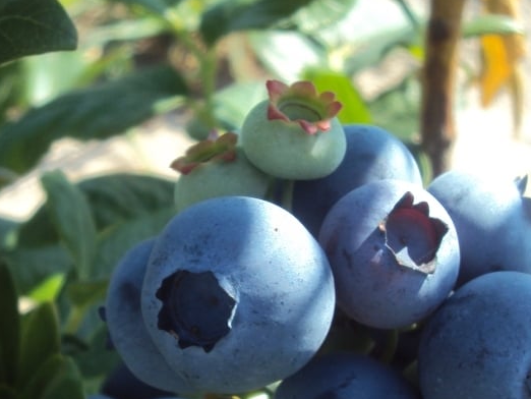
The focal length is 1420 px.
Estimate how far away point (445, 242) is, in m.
0.125
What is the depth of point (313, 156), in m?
0.129
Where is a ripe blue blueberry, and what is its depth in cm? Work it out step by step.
Location: (237, 294)
Edge pixels: (226, 393), (247, 196)
Size in the image = √((247 - 226)² + (393 - 196)²) = 198 px
True size ≈ 1.7 cm
Depth = focal length · true size / size in the image = 1420 · 1.7 / 198 = 12.2 cm
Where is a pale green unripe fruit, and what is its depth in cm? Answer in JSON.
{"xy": [294, 133], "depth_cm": 12.8}
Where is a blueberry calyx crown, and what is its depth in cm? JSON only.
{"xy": [195, 308], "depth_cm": 11.9}
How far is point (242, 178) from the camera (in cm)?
13.1
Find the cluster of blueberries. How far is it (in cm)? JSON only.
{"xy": [329, 352], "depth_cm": 13.3}
